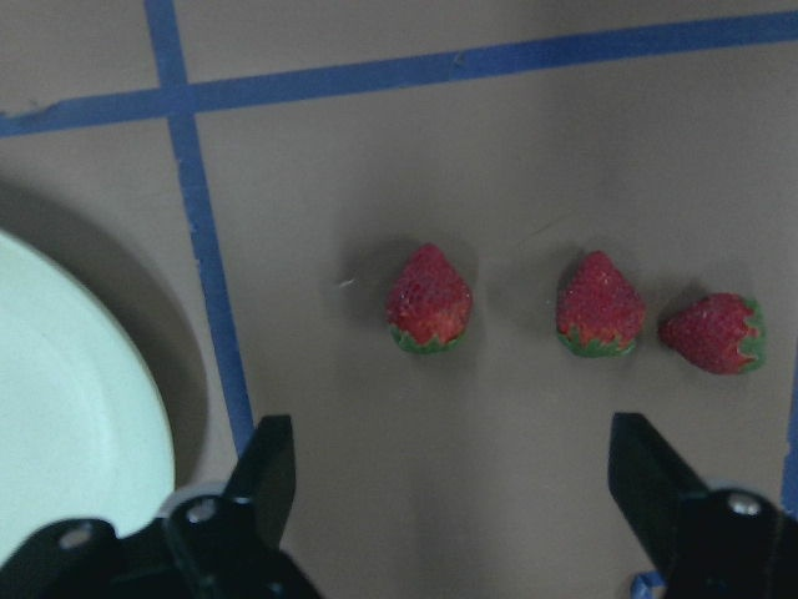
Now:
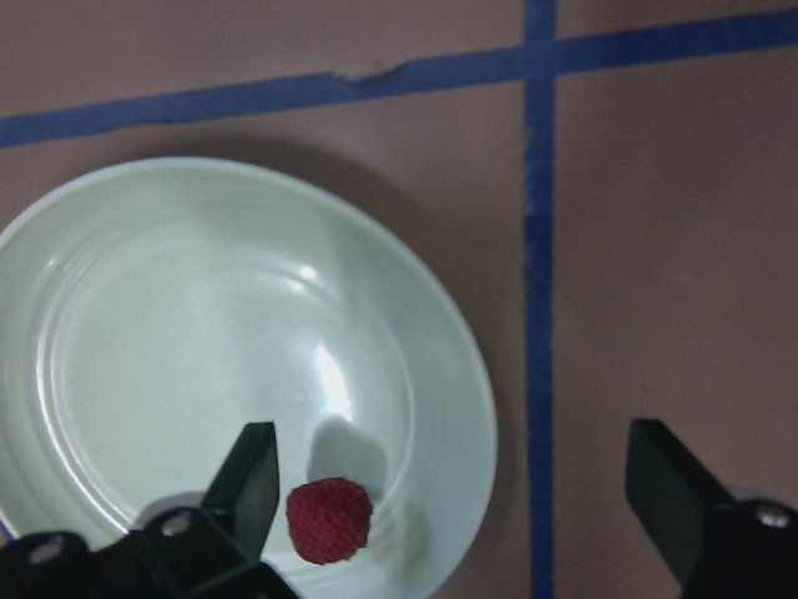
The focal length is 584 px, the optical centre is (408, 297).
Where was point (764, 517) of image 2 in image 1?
on the gripper
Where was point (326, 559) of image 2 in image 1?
hidden
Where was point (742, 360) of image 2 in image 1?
[399, 349]
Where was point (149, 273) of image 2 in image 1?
out of view
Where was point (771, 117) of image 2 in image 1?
[379, 146]
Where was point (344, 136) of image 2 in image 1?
[15, 167]
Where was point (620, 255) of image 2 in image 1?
[279, 264]
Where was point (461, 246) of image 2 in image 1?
[139, 262]
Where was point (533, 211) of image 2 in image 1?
[197, 228]
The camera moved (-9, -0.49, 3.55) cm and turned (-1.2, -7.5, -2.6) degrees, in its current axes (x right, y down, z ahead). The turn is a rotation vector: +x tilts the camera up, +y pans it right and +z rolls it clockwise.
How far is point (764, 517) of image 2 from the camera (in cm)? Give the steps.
Same point in image 1: it moves with the camera, so can't triangulate
Depth by eye ≈ 9.7 cm
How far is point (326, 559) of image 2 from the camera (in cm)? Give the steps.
Same point in image 1: hidden, so can't triangulate
Depth by eye ≈ 21.2 cm
